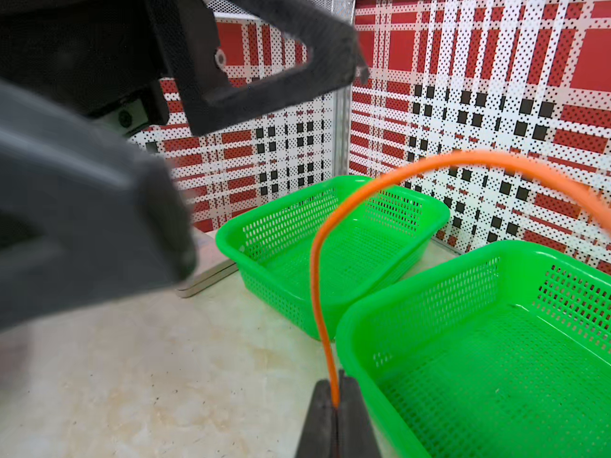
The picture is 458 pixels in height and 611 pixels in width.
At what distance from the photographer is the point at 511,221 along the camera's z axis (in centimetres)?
56.6

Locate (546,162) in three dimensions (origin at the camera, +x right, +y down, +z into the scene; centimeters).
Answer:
(39.7, -10.1, 48.5)

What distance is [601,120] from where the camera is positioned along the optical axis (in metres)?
0.41

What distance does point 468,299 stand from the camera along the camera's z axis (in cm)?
44.5

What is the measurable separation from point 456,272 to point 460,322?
80mm

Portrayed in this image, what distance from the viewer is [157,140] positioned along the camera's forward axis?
651mm

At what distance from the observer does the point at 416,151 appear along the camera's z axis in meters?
0.70

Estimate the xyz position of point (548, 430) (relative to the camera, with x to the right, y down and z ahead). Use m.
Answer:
(0.263, 0.203, 0.320)

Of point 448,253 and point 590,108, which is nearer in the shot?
point 590,108

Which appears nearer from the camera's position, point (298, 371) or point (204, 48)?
point (204, 48)

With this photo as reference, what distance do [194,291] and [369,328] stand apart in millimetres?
304

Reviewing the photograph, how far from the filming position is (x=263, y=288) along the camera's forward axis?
47.3 centimetres

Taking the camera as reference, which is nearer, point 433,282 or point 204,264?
point 433,282

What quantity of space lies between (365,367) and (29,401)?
0.38 metres

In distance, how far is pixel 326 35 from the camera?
0.10 metres

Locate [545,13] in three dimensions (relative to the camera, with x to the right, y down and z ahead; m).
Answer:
(0.352, -0.293, 0.431)

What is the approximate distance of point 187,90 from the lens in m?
0.13

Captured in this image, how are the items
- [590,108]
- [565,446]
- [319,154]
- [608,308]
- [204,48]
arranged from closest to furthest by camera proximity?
[204,48] < [565,446] < [608,308] < [590,108] < [319,154]

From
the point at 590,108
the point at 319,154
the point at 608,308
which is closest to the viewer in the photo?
the point at 608,308

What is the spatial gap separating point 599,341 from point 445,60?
0.49 metres

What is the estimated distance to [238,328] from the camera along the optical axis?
471mm

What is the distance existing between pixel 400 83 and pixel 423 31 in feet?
0.34

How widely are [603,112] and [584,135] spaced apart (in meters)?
0.04
